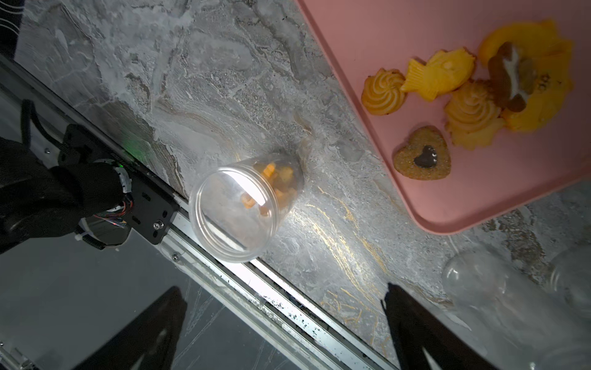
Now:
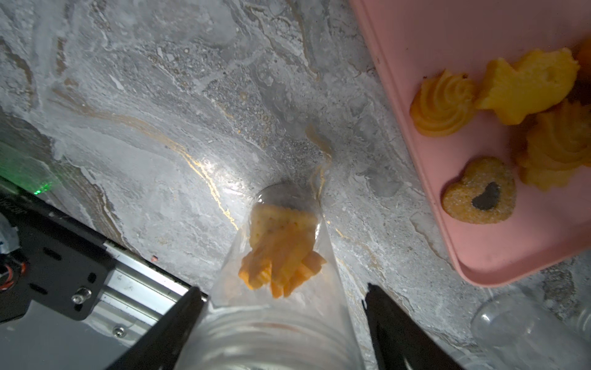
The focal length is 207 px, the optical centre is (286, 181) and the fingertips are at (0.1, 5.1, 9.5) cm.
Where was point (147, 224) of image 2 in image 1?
[198, 180]
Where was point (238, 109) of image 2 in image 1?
[253, 105]
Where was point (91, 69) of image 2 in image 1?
[177, 89]
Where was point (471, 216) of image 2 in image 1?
[415, 172]
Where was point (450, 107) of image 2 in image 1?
[384, 93]
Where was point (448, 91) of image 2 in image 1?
[381, 82]
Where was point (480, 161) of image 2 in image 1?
[417, 130]
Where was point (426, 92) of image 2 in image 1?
[368, 84]
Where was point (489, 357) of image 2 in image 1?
[469, 318]
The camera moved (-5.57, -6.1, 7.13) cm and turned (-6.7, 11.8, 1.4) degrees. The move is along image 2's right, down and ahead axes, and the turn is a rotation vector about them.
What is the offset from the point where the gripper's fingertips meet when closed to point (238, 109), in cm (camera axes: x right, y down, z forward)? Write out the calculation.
Match in image 1: (253, 105)
Lens distortion: small
Corrected for the turn = (253, 105) rotated by (6.7, -11.8, -1.4) degrees = (201, 72)
Shift in x = 201 - 238 = -37 px
Pixels from centre = 201 - 286 = -85 px
Depth = (focal length * move right - pixels from centre * move ahead) / shift = (207 * (-5.57) - (-85) * 7.13) / (-37) = (-1152.99 - (-606.05)) / (-37) = -546.94 / (-37) = 14.8 cm
Right of the camera: about -3.4 cm
Down from the camera: about -4.8 cm
From the fingertips = (right, down, depth) - fingertips = (-3.4, -4.8, 14.8) - (0.1, 5.1, 9.5) = (-3.5, -9.9, 5.3) cm
Would the fingertips close on that exact spot? no
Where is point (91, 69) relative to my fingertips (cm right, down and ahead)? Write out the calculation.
Match in image 1: (177, 89)
Lens distortion: small, but non-square pixels can throw off triangulation
Estimated depth: about 14.3 cm
Right of the camera: about -13.5 cm
Down from the camera: about -7.2 cm
From the fingertips = (right, down, depth) - fingertips = (-13.5, -7.2, 14.3) - (0.1, 5.1, 9.5) = (-13.6, -12.3, 4.8) cm
Would the fingertips close on that exact spot? no
